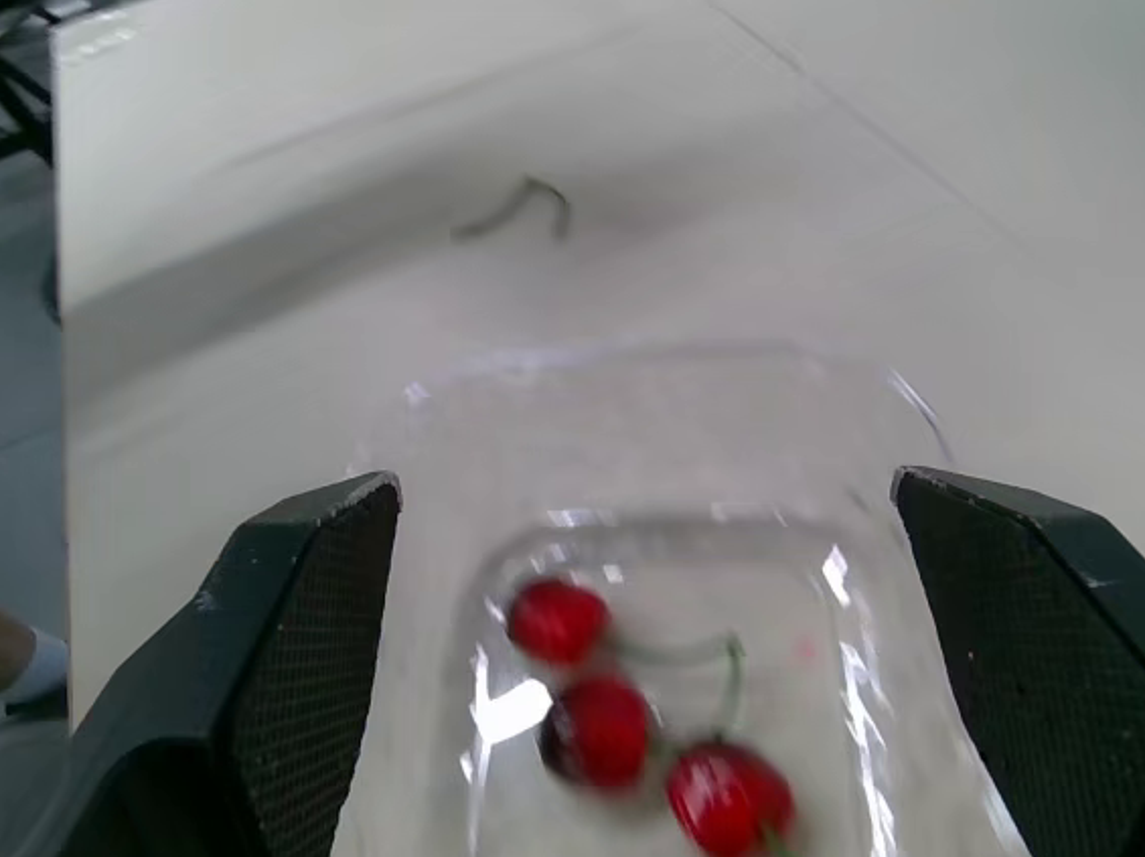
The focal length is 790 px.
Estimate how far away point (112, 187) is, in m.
0.442
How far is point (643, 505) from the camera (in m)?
0.266
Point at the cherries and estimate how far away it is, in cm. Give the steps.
Pixel: (600, 724)
Edge pixels: (583, 680), (630, 788)
Apparent span = √((630 - 583)² + (788 - 680)²) = 118 px
Actual span ≈ 2.9 cm
Depth = focal length · actual span / apparent span = 790 · 2.9 / 118 = 19.4 cm
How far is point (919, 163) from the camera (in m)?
0.352
